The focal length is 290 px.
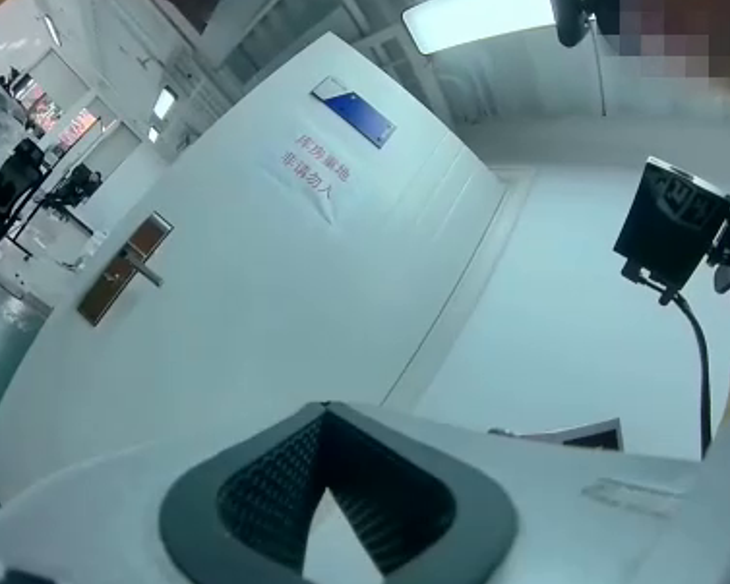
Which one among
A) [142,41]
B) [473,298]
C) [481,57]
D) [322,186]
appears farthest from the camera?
[142,41]

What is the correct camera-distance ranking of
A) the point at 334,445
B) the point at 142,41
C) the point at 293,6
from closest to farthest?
the point at 334,445
the point at 293,6
the point at 142,41

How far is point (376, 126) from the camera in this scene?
861 millimetres

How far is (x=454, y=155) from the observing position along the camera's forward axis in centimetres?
97.4

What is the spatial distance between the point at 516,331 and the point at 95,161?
6036 millimetres

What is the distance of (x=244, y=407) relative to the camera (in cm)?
70.7

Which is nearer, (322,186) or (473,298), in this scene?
(322,186)

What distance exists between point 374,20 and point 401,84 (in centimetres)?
32.5

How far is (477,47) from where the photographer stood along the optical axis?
1.05m

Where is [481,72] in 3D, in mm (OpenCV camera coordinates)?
(592, -1024, 1161)

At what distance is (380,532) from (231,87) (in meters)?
2.85

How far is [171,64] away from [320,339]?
135.20 inches

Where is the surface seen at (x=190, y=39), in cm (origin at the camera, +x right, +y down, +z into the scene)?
(-132.9, -203.9, 158.1)

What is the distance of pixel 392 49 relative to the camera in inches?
41.63

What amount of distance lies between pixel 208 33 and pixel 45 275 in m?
2.82

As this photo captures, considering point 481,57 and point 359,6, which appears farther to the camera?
point 481,57

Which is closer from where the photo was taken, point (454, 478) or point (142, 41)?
point (454, 478)

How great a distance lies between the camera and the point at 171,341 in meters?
0.64

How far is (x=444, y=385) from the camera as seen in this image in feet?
2.65

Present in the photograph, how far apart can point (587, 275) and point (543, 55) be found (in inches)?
37.82

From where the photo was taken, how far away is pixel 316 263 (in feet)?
2.58

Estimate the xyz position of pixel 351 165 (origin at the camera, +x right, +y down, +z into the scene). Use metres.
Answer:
(-0.033, -0.380, 0.828)

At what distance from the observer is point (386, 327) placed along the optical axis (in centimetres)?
85.9
